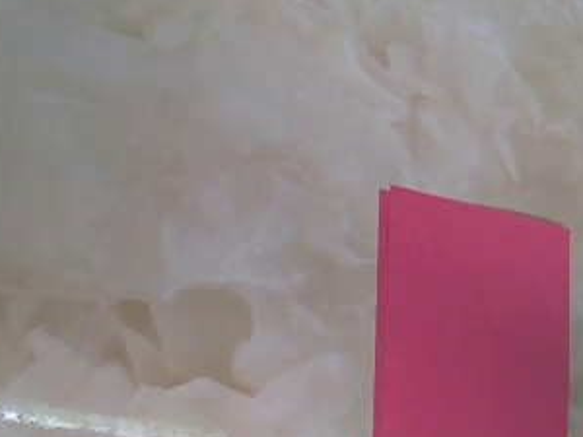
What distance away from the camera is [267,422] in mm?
200

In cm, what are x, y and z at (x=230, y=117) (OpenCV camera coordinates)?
(-1.6, -2.6, 20.4)

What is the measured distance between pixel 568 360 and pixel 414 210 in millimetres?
95

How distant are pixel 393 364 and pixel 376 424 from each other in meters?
0.019

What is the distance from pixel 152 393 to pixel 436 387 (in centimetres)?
10.2

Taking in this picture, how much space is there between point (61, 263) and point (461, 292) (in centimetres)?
13.9

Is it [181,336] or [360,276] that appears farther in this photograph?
[360,276]

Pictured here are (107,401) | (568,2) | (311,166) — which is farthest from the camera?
(568,2)

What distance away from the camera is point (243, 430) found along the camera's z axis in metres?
0.195

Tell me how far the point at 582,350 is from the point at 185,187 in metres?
0.181

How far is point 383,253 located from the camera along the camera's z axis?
23.5 cm

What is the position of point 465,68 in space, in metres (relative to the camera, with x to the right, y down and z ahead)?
(0.058, -0.050, 0.270)

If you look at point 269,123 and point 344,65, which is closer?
point 269,123

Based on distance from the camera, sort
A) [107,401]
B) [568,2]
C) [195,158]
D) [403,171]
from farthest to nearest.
[568,2], [403,171], [195,158], [107,401]

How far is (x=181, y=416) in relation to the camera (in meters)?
0.183

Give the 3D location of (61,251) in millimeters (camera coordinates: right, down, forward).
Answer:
(-52, 7, 169)

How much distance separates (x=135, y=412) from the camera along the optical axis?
17.6cm

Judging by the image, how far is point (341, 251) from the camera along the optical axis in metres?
0.224

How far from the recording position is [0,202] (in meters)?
0.161

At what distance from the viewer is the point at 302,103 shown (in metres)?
0.221

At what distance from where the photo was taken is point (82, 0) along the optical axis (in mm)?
180

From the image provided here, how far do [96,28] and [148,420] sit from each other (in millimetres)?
94
